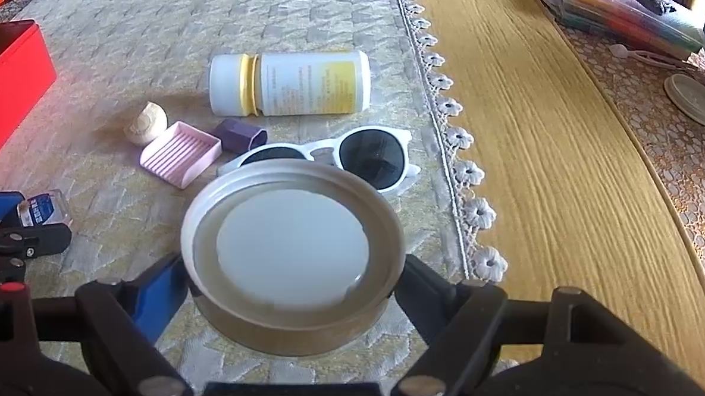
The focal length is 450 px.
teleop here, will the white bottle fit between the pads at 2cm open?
nope
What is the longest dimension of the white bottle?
10.9cm
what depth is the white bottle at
29.3cm
